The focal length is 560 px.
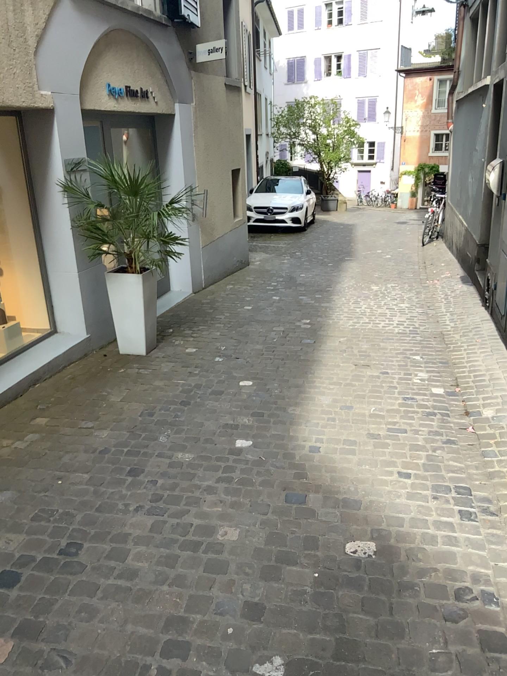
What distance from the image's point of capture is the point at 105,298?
4969 millimetres

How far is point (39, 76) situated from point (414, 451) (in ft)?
11.5

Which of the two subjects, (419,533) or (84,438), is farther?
(84,438)

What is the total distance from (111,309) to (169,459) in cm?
193

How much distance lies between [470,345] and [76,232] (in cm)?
334

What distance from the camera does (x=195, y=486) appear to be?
275 centimetres

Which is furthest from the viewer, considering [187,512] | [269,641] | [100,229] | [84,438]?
[100,229]

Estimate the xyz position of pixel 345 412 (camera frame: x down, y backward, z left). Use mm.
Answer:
(515, -3561, -591)

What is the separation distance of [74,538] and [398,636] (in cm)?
133

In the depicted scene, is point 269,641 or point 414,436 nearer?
point 269,641

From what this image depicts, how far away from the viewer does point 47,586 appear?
6.88 ft

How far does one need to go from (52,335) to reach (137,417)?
1.56 metres

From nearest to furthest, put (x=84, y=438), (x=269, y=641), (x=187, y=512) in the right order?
(x=269, y=641) < (x=187, y=512) < (x=84, y=438)

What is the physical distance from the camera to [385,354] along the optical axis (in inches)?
180

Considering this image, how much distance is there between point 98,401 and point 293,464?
1.49 metres

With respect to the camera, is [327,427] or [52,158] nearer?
[327,427]

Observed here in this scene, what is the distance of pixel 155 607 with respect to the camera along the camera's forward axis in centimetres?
200

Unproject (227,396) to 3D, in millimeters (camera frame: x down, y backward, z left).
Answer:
(445, -3820, 172)

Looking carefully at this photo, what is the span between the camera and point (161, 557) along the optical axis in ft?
7.38

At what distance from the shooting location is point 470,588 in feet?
6.82

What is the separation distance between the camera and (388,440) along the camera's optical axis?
3.18 meters

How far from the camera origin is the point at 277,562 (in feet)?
7.28

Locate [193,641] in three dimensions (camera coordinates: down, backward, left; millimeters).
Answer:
(1023, -1852, 196)
